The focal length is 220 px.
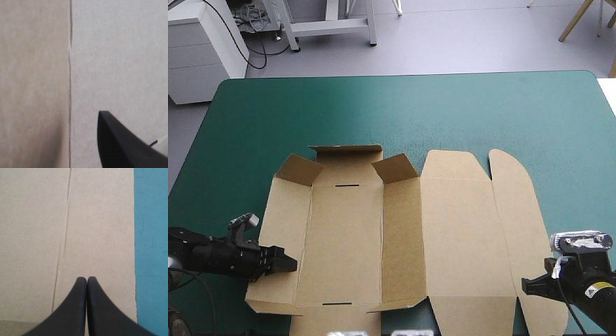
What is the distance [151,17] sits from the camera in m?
0.19

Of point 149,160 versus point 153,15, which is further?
point 153,15

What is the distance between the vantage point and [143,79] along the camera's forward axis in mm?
202

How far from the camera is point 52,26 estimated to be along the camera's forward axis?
0.397 ft

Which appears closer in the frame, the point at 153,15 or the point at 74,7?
the point at 74,7

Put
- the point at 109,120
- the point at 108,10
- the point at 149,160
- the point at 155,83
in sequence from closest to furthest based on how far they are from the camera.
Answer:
the point at 149,160
the point at 109,120
the point at 108,10
the point at 155,83

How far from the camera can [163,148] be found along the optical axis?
0.27 metres

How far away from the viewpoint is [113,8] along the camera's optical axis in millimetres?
153

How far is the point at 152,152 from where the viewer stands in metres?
0.08

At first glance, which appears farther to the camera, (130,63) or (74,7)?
(130,63)

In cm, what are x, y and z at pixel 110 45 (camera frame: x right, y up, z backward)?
(1.8, 2.8, -16.0)

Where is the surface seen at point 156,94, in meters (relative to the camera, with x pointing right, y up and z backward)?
(0.068, -0.010, -0.224)

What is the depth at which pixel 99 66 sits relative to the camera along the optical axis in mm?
157

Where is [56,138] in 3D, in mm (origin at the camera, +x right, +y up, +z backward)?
(-18, -35, -142)

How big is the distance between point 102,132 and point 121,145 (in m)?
0.02

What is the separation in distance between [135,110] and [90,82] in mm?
70

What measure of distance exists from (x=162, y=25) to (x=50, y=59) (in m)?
0.12

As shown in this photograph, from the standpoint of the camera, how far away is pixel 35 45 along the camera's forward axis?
0.12 meters

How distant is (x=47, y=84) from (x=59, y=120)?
0.03 meters

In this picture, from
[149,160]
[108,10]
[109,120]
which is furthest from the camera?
[108,10]

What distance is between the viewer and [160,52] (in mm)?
213
